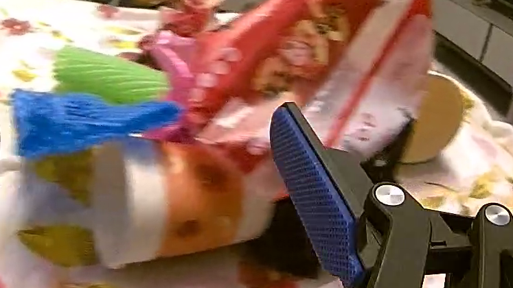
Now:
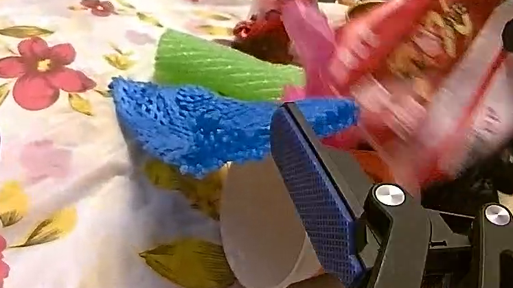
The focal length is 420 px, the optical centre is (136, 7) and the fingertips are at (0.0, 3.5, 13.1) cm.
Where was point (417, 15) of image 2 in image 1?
[284, 25]
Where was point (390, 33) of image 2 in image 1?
[252, 47]
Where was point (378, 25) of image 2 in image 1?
[239, 40]
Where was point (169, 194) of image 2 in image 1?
[50, 186]
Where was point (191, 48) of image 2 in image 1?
[82, 61]
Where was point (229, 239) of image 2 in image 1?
[99, 226]
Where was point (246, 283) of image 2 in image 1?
[106, 261]
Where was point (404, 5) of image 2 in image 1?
[268, 16]
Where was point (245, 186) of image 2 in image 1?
[112, 179]
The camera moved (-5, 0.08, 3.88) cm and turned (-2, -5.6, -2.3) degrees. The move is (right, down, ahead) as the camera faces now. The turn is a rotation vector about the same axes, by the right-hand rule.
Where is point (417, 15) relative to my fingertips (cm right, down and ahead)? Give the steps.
Same point in image 1: (284, 25)
Lens distortion: too large to triangulate
Depth ≈ 19.0 cm
Right of the camera ≈ 15.2 cm
Down from the camera ≈ 0.5 cm
Offset = (right, down, depth) - fingertips = (15.2, 0.5, 19.0) - (0.0, 3.5, 13.1) = (15.2, -3.0, 5.9) cm
Is that point where the fingertips would close? no
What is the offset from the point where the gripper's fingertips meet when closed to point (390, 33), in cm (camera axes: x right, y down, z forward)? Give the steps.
Same point in image 1: (252, 47)
Lens distortion: too large to triangulate
Depth ≈ 19.0 cm
Right of the camera ≈ 13.3 cm
Down from the camera ≈ 1.4 cm
Offset = (right, down, depth) - fingertips = (13.3, 1.4, 19.0) - (0.0, 3.5, 13.1) = (13.3, -2.1, 5.9) cm
Is that point where the fingertips would close? no
